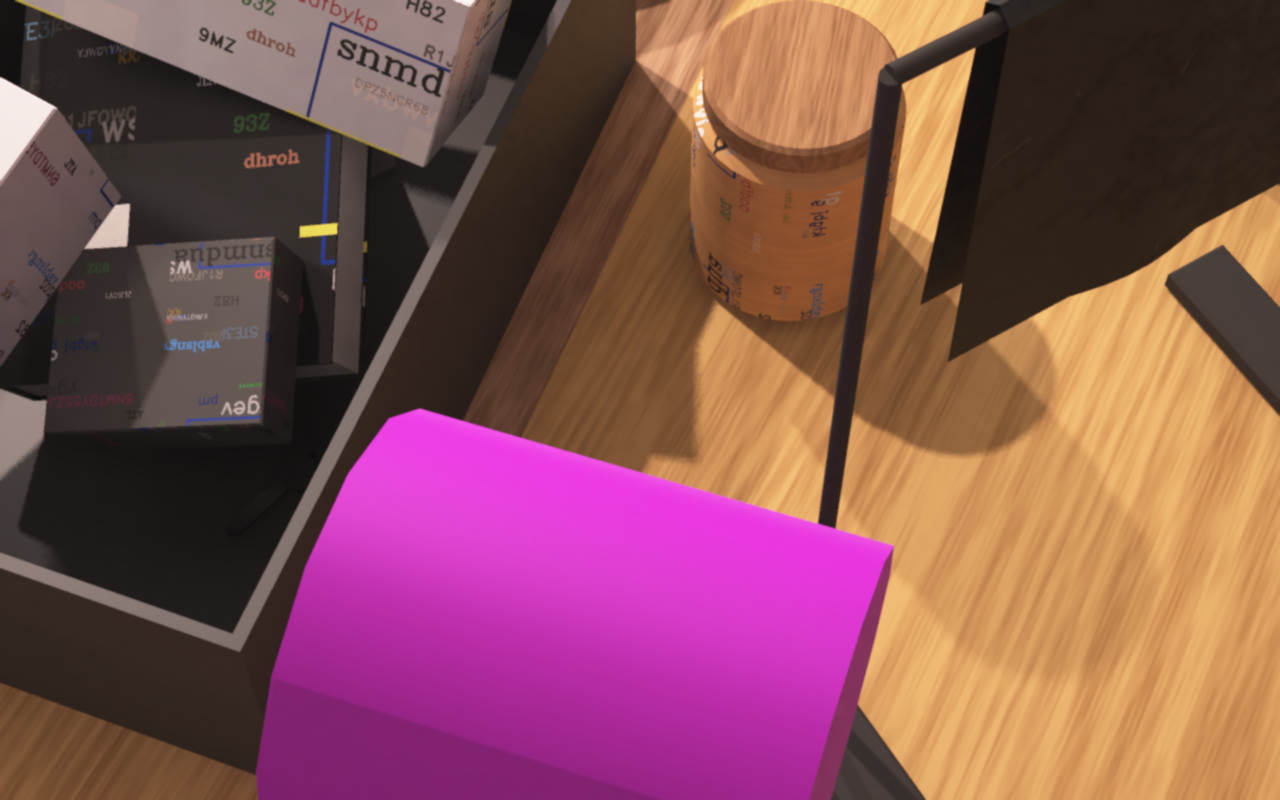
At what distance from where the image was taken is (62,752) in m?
0.888

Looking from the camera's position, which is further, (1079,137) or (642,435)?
(642,435)

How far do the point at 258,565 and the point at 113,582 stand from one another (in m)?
0.058

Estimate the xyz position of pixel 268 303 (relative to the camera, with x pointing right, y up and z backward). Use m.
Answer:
(-0.138, 0.036, -0.860)

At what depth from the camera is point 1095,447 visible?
95.8cm

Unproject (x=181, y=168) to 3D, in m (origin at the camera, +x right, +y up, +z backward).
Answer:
(-0.183, 0.092, -0.921)

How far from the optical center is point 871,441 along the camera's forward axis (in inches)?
37.77

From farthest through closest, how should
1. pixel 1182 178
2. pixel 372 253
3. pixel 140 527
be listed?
pixel 372 253, pixel 140 527, pixel 1182 178

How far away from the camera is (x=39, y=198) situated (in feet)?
2.756

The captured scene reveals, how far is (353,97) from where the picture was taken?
89.1 centimetres

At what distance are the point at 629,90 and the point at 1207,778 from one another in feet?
1.318

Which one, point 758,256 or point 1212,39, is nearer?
point 1212,39

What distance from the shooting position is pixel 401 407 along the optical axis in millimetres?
873

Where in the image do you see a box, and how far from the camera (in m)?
[176, 346], 0.864 m

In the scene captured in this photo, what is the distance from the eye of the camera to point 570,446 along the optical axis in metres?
0.958

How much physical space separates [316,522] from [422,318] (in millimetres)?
94

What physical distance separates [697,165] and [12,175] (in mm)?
275

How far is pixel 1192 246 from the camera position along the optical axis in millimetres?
1011
